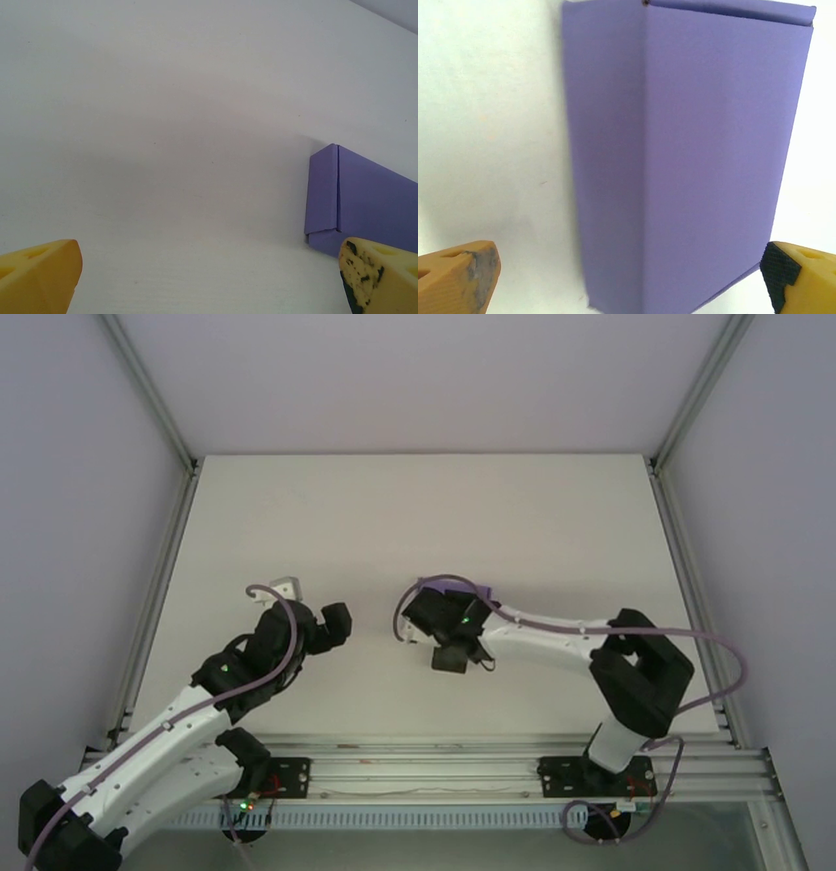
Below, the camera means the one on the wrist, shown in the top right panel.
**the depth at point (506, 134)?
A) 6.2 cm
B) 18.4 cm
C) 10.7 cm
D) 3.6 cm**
C)

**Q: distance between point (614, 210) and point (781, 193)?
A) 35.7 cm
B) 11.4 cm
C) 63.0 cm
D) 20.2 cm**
D)

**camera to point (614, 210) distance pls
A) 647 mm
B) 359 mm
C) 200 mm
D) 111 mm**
D)

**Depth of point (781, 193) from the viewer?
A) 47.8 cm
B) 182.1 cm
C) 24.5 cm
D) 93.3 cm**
C)

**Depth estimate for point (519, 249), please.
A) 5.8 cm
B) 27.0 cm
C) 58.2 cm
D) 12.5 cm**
D)

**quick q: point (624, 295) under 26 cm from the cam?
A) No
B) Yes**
B)

